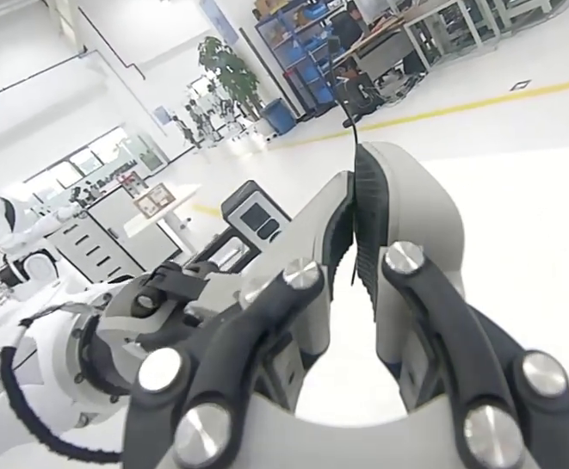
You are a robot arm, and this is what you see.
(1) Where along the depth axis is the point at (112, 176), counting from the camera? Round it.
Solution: About 679 cm.
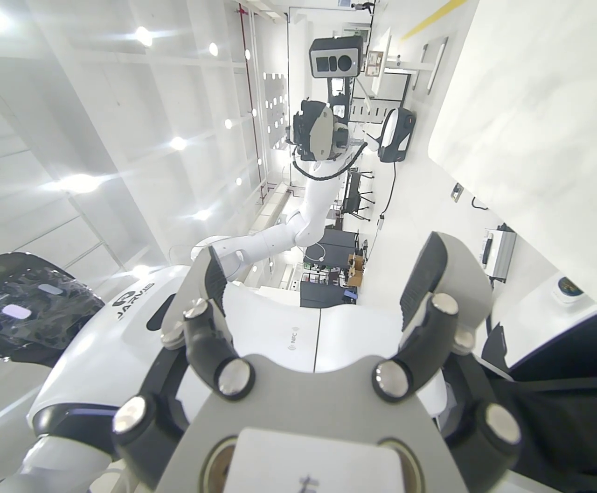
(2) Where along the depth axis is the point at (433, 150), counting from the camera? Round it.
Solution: About 57 cm.
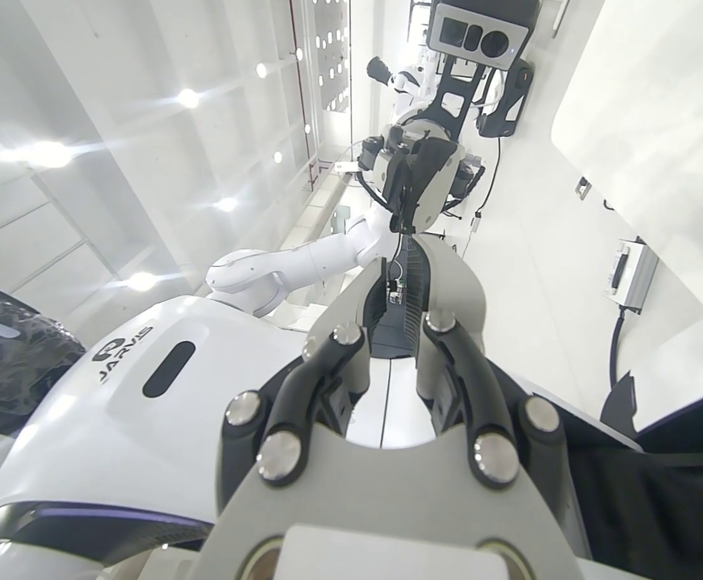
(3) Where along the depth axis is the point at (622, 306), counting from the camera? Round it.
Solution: About 97 cm.
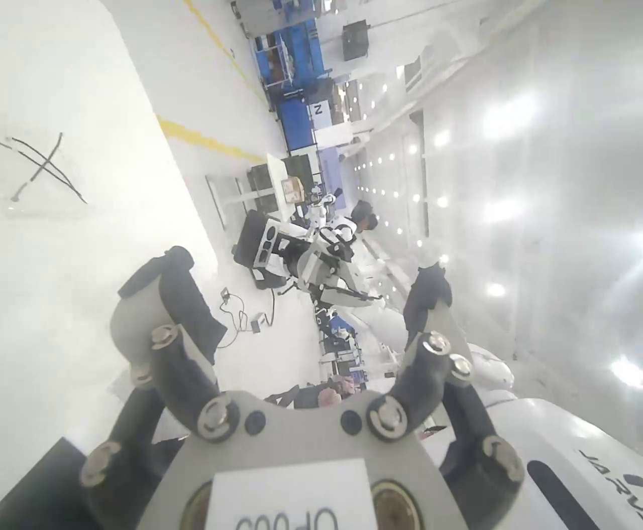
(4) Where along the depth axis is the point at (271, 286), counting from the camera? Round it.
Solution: About 264 cm.
